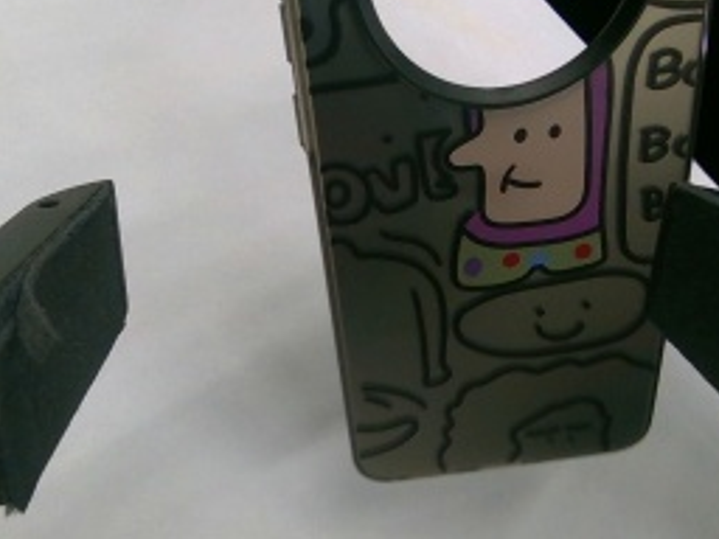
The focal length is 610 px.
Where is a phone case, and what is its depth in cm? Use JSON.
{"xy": [498, 341], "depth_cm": 14.2}
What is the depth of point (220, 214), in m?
0.225
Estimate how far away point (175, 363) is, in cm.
18.8
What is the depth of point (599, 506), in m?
0.233
